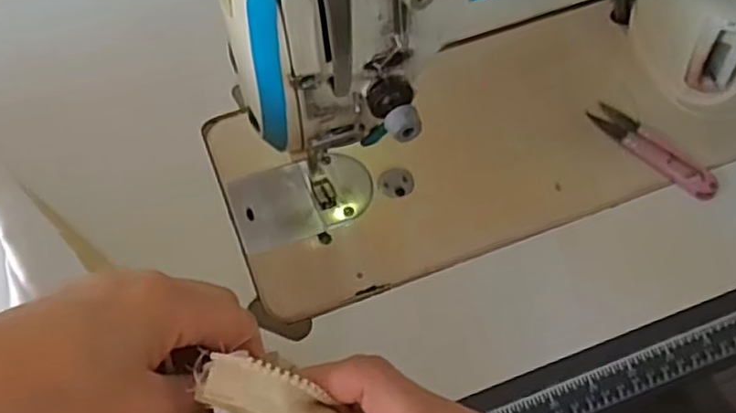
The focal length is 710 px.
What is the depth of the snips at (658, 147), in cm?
49.5
